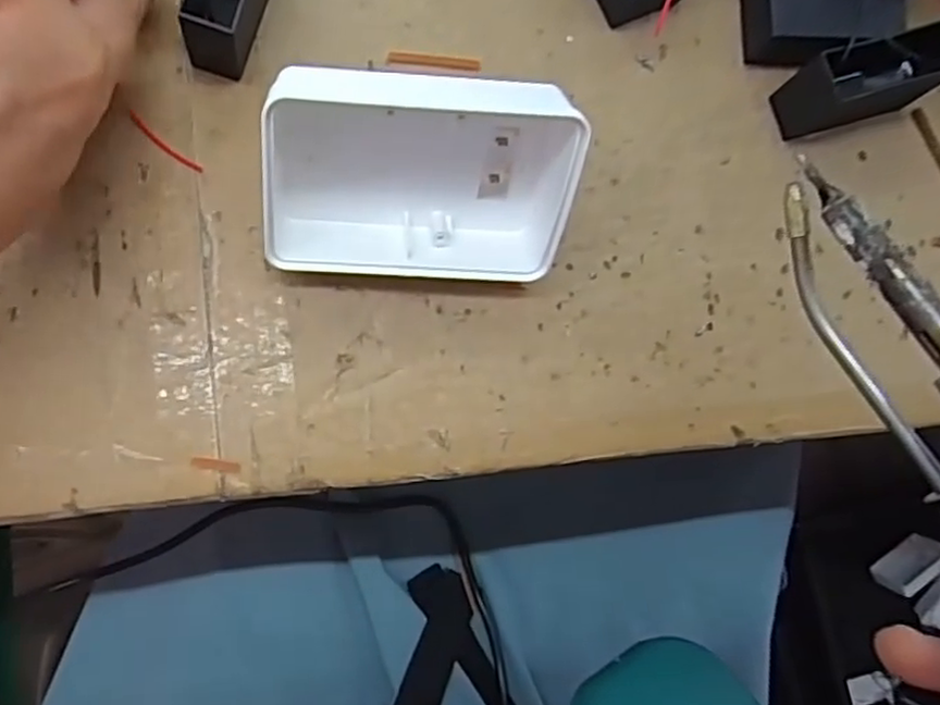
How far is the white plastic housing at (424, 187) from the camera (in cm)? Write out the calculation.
Edge pixels: (261, 167), (578, 185)
True span ≈ 9.6 cm
Span in pixels = sqrt((578 - 261)^2 + (185 - 167)^2) = 318 px
Focal length ≈ 740 px
Depth = focal length * true span / span in pixels = 740 * 9.6 / 318 = 22.3 cm
